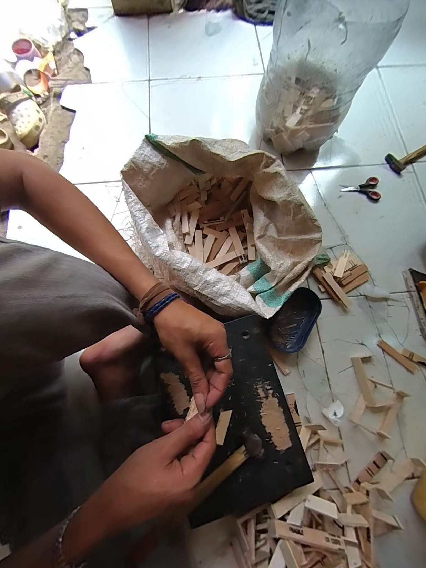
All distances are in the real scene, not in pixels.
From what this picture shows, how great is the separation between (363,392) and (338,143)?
2.272 ft

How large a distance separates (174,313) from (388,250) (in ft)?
2.037

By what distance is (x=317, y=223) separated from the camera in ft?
1.412

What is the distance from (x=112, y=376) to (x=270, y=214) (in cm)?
49.4

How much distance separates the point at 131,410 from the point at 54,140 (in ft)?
2.574

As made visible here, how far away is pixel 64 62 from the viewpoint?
2.477 feet

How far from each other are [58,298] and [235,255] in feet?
1.388

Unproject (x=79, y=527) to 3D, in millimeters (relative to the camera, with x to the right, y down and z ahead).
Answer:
(-127, 232, 203)

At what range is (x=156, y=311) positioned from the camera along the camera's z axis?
0.256 m

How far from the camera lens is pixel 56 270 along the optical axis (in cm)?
17.0

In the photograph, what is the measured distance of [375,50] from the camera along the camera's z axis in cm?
39.0

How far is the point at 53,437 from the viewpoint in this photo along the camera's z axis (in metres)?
0.359

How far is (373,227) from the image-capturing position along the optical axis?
23.32 inches

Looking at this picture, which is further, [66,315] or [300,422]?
[300,422]

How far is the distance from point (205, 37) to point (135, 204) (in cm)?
78.7

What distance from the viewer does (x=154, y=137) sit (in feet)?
1.445

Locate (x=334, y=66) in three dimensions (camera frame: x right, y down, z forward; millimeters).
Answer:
(234, -418, 408)

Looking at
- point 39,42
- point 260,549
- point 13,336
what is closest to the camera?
point 13,336

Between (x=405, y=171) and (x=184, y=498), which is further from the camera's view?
(x=405, y=171)

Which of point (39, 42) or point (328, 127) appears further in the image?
point (39, 42)

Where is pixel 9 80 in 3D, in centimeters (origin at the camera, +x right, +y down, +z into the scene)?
(-68.7, -68.6, 71.6)

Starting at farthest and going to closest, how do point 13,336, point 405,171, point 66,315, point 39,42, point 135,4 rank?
point 39,42 > point 135,4 > point 405,171 > point 66,315 > point 13,336

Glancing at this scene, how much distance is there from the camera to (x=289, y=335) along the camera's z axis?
0.518m
